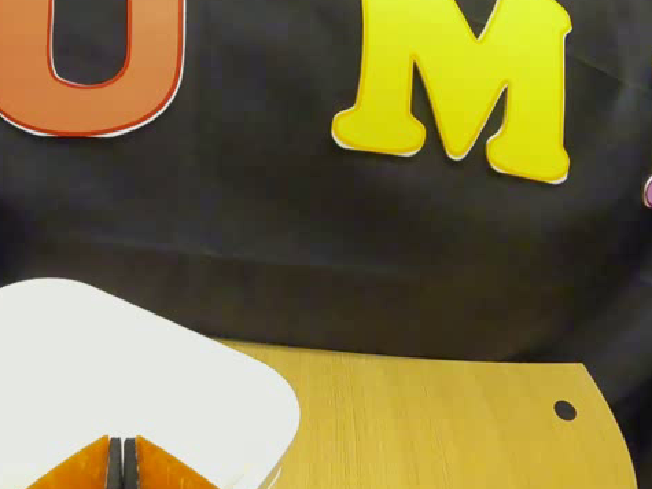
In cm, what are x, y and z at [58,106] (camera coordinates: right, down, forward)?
(-30.1, -19.7, 42.9)

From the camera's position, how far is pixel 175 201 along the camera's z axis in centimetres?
49.8

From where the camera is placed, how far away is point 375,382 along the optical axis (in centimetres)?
59.2

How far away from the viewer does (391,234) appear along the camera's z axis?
55.4cm

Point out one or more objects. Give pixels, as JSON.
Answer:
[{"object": "bin lid", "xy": [24, 378]}]

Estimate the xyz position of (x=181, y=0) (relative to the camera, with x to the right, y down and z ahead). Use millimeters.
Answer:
(-130, -322, 420)

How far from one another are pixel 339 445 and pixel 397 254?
0.268 metres

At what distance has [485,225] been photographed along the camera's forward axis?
0.563 meters

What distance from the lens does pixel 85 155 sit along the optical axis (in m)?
0.458

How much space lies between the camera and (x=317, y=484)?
0.409m

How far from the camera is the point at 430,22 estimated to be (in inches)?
18.29

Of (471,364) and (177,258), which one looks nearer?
(177,258)

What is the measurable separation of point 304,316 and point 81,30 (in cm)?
50.2

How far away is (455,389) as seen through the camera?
0.603m

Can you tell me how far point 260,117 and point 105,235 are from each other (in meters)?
0.256

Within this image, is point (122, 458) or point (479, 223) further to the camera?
point (479, 223)

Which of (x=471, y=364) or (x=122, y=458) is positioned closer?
(x=122, y=458)

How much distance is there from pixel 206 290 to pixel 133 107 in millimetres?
278
